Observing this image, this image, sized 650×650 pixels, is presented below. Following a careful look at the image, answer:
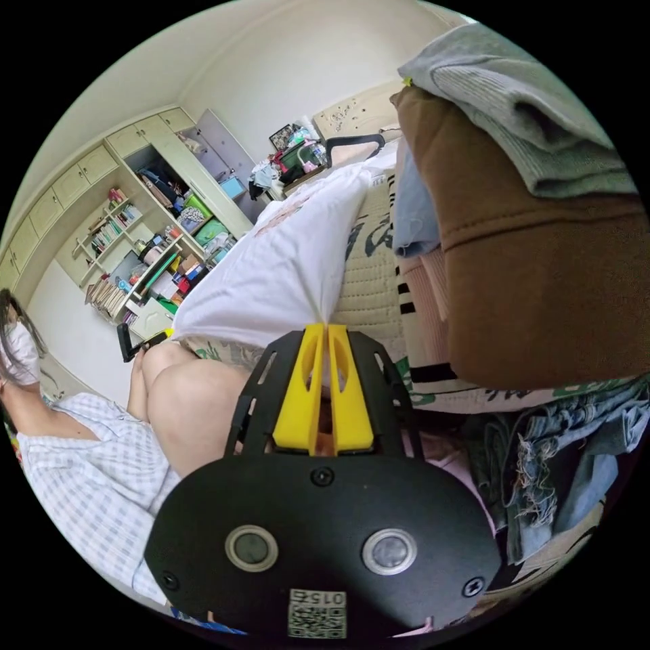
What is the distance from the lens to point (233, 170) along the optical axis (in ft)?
8.60

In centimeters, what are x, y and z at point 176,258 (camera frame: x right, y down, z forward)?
(-244.3, -115.0, 243.7)

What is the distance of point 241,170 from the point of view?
261.8 centimetres

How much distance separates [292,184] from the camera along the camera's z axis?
2168mm

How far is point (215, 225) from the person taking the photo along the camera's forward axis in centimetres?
260.0

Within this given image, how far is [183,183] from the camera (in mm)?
2019

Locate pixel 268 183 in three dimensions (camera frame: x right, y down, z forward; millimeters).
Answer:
(-819, -2097, 2213)

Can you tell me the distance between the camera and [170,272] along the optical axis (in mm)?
2470

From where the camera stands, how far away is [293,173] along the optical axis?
6.901 feet

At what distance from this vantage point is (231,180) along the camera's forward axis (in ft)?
8.81

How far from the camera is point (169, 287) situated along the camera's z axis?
2388 mm

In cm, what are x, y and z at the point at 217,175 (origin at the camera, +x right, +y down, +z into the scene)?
(-208.3, -296.9, 261.7)
